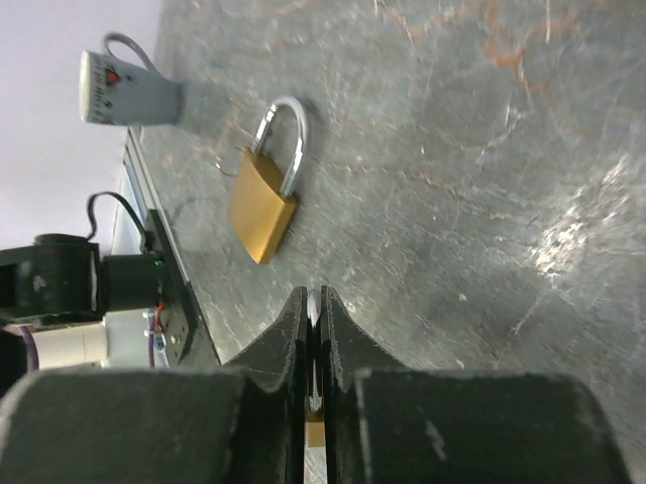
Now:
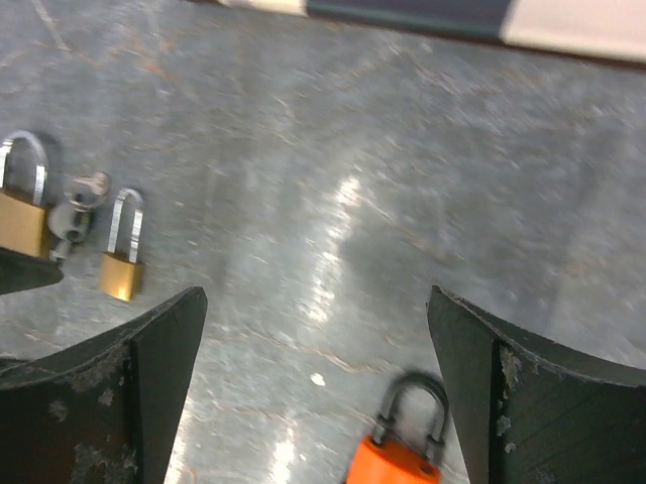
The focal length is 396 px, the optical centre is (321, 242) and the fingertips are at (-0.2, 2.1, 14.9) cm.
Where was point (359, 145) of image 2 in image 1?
out of view
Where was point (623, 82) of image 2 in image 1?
out of view
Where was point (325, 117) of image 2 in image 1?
out of view
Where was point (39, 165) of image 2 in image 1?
[299, 143]
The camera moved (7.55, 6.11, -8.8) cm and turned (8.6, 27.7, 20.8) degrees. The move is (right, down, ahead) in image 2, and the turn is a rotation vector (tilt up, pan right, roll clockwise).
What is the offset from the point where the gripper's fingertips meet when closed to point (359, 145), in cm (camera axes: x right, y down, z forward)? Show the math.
Same point in image 1: out of view, so can't triangulate
Depth by eye: about 19.7 cm
Right of the camera = (x - centre x) * depth / focal length = (359 - 321) * 19.7 / 396 = 1.9 cm
Down from the camera = (y - centre y) * depth / focal length = (145 - 242) * 19.7 / 396 = -4.8 cm
From the fingertips = (right, down, depth) - fingertips = (1.9, -4.8, 19.7) - (-0.2, 2.1, 14.9) = (2.1, -6.9, 4.8) cm
Would the fingertips close on that exact spot? no
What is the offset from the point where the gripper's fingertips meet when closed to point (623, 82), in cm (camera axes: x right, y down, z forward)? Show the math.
Same point in image 1: out of view, so can't triangulate
Depth by eye: about 15.2 cm
Right of the camera: about 11.8 cm
Down from the camera: about -6.3 cm
From the fingertips = (right, down, depth) - fingertips = (11.8, -6.3, 15.2) - (-0.2, 2.1, 14.9) = (12.0, -8.4, 0.3) cm
Would the fingertips close on that exact spot? no
